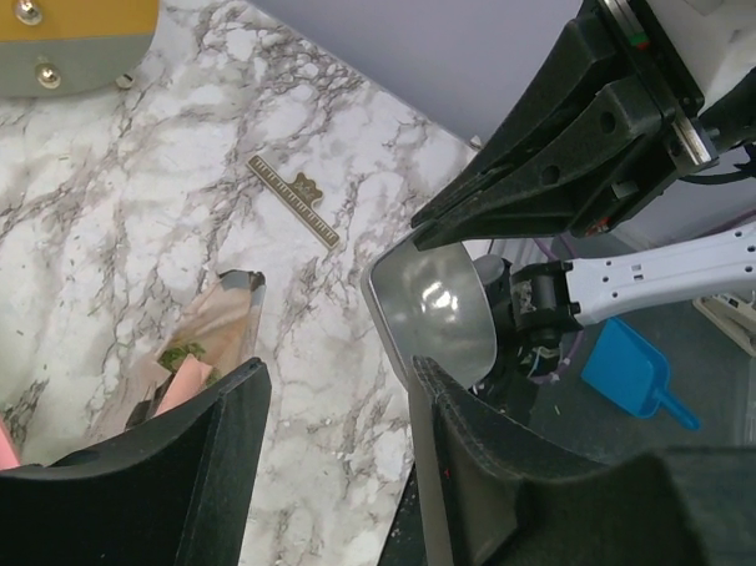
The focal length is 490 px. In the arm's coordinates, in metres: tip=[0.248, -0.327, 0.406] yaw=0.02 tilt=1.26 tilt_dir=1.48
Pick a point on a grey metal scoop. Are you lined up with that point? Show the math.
Grey metal scoop: pixel (424, 296)
Where the gripper would land if lowered straight down: (217, 455)
Error right in the picture ≈ 0.071 m
Error up in the picture ≈ 0.062 m
Picture right, in the arm's axes = (cos(yaw), sin(yaw)) = (cos(0.02), sin(0.02)) = (1.000, 0.020)
Picture up, in the arm's axes = (-sin(yaw), cos(yaw)) = (-0.020, 1.000)
Move = error right × picture right + error up × picture up = 0.071 × (1.000, 0.020) + 0.062 × (-0.020, 1.000) = (0.070, 0.063) m
New position = tip + move = (0.248, -0.327) + (0.070, 0.063) = (0.318, -0.264) m
Distance to move = √(0.070² + 0.063²) = 0.094 m
Lined up (within 0.02 m)? 0.094 ≥ 0.02, so no
